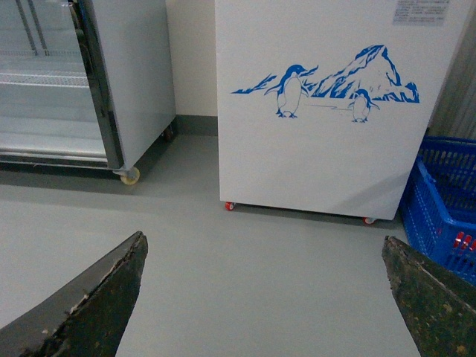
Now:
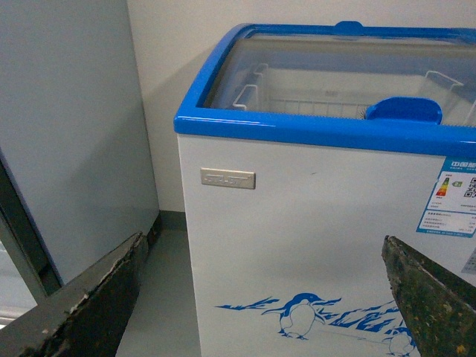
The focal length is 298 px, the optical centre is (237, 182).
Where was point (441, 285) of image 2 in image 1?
on the gripper
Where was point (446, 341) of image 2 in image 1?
on the gripper
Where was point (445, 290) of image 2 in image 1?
on the gripper
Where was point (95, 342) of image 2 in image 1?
on the gripper
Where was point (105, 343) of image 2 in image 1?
on the gripper
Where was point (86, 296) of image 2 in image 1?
on the gripper
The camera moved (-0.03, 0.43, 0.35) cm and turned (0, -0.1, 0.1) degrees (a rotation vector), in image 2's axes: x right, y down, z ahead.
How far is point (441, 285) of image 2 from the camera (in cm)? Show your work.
Match in image 1: it moves with the camera, so can't triangulate
Estimated depth: about 7.5 cm
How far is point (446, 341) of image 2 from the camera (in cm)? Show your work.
Match in image 1: it moves with the camera, so can't triangulate
Estimated depth: about 7.3 cm
